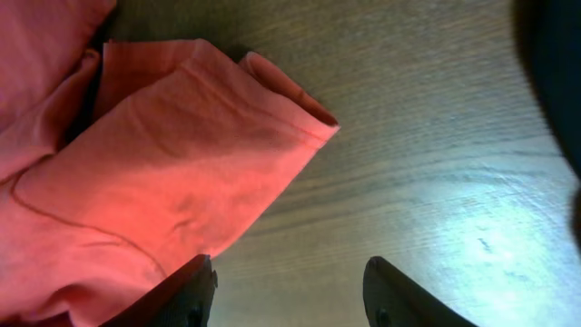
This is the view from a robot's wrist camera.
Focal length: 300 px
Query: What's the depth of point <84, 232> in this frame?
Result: 0.152 m
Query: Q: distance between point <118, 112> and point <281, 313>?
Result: 0.150 m
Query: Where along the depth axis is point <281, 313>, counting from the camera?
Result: 0.188 m
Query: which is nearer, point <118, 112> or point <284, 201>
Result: point <118, 112>
